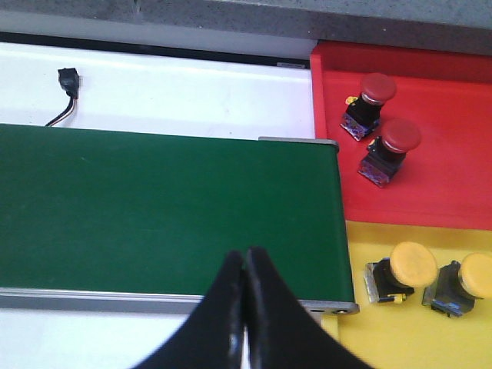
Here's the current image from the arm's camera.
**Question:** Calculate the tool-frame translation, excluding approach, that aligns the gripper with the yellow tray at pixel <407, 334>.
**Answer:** Right 144mm and down 184mm

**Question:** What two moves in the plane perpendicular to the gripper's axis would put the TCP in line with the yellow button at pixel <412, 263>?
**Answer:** Right 129mm and down 100mm

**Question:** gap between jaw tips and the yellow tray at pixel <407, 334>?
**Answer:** 292mm

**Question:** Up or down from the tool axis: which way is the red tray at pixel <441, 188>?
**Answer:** Down

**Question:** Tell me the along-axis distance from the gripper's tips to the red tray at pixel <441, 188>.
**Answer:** 296mm

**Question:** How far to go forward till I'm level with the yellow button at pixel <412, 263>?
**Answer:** 161mm

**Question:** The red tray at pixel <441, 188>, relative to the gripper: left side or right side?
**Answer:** Right

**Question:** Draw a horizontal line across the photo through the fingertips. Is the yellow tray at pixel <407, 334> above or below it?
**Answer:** Below

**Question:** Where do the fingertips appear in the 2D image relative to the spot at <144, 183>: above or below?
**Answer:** Below

